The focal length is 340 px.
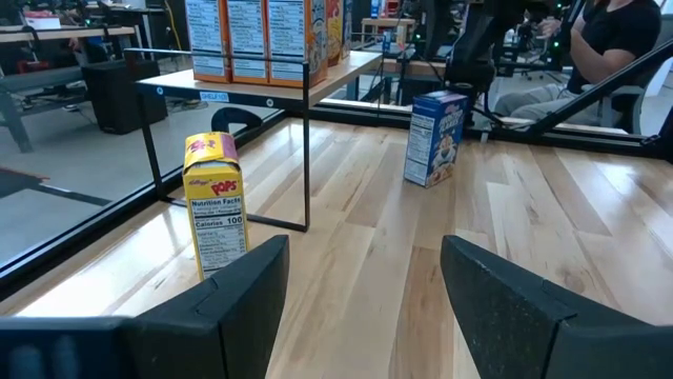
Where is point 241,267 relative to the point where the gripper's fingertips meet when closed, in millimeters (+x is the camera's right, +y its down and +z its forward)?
(-33, -1, -30)

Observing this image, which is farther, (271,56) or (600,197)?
(600,197)

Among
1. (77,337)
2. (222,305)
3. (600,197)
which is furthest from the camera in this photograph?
(600,197)

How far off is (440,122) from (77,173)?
281.6 centimetres

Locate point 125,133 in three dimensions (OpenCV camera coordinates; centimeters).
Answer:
(-197.3, -55.1, 312.9)

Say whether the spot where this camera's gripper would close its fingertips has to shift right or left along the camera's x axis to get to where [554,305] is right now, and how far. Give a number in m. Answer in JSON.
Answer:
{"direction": "right", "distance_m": 0.030}

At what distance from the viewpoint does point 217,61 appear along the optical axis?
35.6cm

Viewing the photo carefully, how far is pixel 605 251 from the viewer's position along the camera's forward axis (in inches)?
14.44

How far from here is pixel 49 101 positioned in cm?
328.6

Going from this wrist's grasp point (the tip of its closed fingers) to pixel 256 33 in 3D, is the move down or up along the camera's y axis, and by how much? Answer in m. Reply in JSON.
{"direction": "up", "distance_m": 0.177}

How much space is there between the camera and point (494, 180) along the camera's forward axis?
0.517 m

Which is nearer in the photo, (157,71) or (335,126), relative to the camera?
(335,126)

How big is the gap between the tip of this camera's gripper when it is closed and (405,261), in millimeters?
247

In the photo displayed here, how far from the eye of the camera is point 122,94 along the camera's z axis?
9.885 ft

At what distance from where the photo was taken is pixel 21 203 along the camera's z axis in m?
2.024

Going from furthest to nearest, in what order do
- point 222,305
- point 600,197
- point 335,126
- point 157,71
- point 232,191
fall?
point 157,71 → point 335,126 → point 600,197 → point 232,191 → point 222,305

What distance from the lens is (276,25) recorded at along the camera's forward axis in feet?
1.074

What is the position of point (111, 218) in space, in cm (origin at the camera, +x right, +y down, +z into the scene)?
(-25.6, 2.9, 38.2)

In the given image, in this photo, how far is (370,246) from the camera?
36.4 centimetres

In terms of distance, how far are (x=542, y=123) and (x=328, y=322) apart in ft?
1.942

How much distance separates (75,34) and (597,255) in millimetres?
3814

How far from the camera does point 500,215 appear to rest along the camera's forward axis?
42.7cm

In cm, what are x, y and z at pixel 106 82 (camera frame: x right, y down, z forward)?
(-198.9, -94.3, 288.9)

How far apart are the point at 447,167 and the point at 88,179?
2617mm

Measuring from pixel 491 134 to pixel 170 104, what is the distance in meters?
4.070

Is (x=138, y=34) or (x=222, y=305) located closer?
(x=222, y=305)

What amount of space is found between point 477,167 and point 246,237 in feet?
1.371
